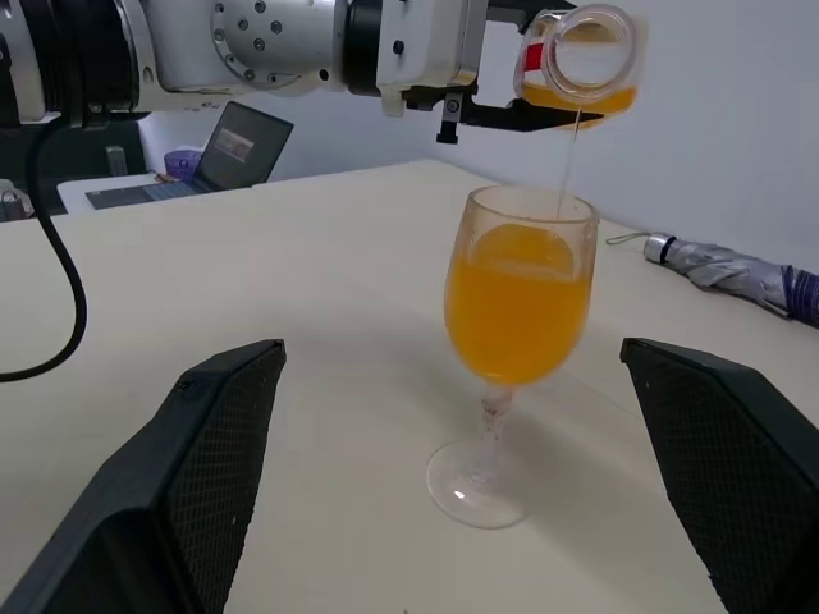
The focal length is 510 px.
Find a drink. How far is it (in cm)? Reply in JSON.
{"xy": [516, 291], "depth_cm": 21.9}
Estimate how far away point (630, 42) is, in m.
0.215
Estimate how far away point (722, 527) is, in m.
0.072
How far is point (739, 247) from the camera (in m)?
0.621
